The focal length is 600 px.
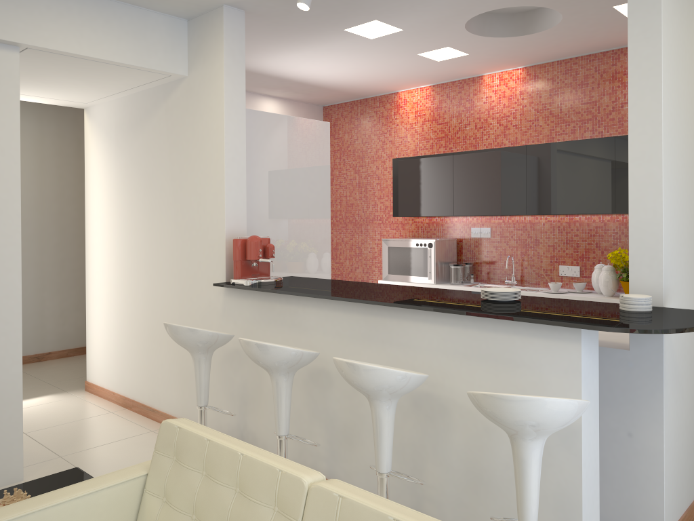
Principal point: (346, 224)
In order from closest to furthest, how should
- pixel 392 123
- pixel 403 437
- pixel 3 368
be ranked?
pixel 403 437
pixel 3 368
pixel 392 123

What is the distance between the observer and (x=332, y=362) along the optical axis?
3559mm

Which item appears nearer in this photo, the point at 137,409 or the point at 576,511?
the point at 576,511

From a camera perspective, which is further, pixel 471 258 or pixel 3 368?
pixel 471 258

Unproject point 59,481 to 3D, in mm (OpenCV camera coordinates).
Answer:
(-1351, 1208, 2823)

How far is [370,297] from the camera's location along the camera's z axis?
3.35 metres

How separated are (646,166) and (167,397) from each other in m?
3.87

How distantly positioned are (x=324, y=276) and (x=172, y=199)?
1445mm

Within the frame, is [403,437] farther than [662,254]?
Yes

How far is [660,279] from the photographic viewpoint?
2906mm

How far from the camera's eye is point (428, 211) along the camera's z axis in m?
6.44

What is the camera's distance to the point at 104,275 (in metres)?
5.60

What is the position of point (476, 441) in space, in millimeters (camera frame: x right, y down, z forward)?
(623, 1045, 2894)

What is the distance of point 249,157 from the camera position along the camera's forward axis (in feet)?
15.3

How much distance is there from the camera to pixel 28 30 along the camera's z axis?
3.77 meters

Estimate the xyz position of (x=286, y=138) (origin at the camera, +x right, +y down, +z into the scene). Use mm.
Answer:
(-499, -709, 4936)

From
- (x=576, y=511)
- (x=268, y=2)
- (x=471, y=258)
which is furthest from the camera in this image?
(x=471, y=258)

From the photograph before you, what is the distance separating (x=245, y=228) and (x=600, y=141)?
313cm

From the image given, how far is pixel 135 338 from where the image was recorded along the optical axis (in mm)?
5198

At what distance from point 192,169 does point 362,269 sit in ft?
11.3

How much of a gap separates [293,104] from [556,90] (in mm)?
3281

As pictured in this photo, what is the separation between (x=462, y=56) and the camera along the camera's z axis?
5.69 meters

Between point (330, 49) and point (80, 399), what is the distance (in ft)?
13.0
